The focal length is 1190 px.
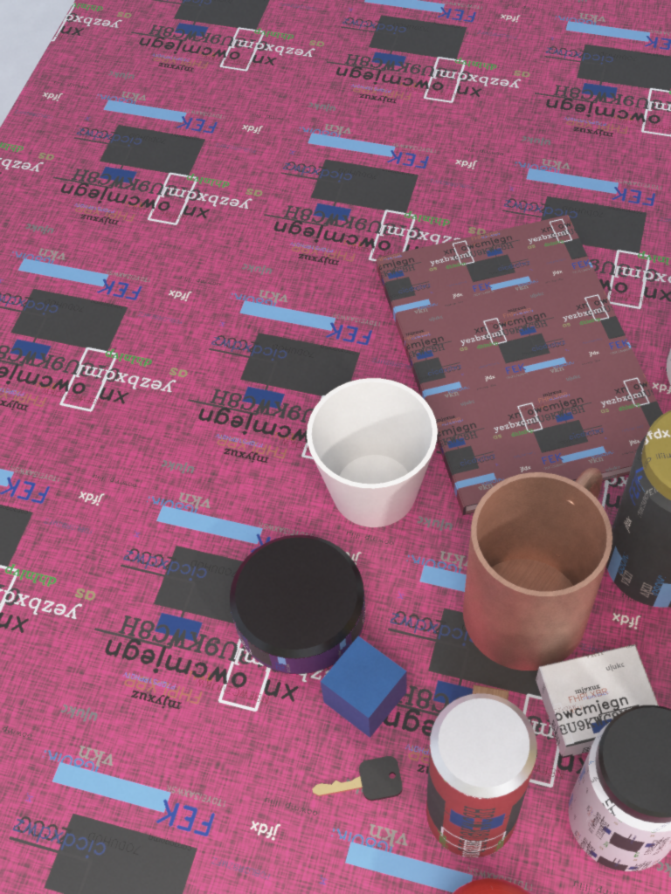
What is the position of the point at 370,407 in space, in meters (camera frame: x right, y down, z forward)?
(0.024, -0.027, 0.796)

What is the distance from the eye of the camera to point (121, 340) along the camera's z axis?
90.0cm

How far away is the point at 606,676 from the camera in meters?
0.72

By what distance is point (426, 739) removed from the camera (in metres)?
0.73

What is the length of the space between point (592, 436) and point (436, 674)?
20.2cm

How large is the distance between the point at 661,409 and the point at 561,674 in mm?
227

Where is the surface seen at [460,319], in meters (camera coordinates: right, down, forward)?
(0.092, -0.094, 0.879)

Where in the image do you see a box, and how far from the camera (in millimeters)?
[591,695], 713 millimeters

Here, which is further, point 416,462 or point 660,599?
point 416,462

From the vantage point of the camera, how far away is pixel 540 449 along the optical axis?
818mm

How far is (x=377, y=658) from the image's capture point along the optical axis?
71.8cm

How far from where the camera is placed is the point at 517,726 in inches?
23.32

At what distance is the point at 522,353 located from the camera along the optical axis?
0.86 metres

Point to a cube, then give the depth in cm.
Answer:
(363, 686), 70.9 cm

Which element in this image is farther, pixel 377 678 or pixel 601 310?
pixel 601 310

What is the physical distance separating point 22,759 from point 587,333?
48.6 centimetres

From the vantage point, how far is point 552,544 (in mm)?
756

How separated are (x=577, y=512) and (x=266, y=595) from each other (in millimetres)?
198

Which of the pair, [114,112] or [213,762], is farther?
[114,112]
